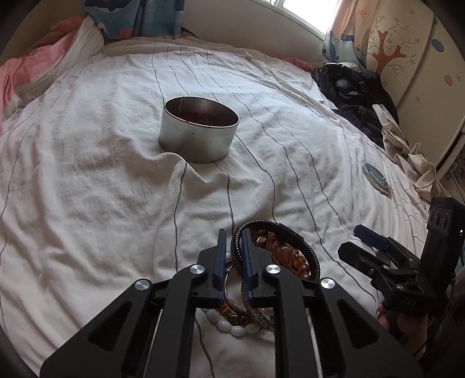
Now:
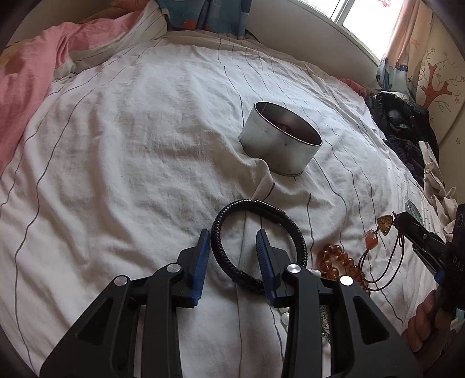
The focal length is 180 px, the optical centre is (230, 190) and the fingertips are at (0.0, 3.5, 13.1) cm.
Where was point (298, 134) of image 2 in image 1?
[220, 120]
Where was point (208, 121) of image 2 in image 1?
[121, 130]
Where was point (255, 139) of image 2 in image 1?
[169, 134]
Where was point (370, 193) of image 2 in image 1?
[311, 163]
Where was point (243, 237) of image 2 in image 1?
[156, 228]
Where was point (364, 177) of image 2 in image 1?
[302, 148]
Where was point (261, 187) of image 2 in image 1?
[172, 179]
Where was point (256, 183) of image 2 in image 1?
[166, 176]
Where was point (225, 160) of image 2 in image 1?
[134, 162]
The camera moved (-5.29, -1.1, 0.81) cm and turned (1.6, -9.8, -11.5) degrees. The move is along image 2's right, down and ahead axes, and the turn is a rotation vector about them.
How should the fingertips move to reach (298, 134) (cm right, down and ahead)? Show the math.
Match in image 1: (220, 120)
Lens distortion: too large to triangulate
Estimated depth ≈ 23.3 cm
Right of the camera ≈ 9.6 cm
Down from the camera ≈ -7.9 cm
Offset = (right, down, depth) - fingertips = (9.6, -7.9, 23.3) - (0.0, 3.5, 13.1) = (9.6, -11.4, 10.2) cm
Is that point where the fingertips would close? no
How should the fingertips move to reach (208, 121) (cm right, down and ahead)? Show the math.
Match in image 1: (121, 130)
Lens distortion: too large to triangulate
Estimated depth ≈ 18.1 cm
Right of the camera ≈ -2.4 cm
Down from the camera ≈ -7.2 cm
Offset = (right, down, depth) - fingertips = (-2.4, -7.2, 18.1) - (0.0, 3.5, 13.1) = (-2.4, -10.7, 5.0) cm
Is that point where the fingertips would close? no
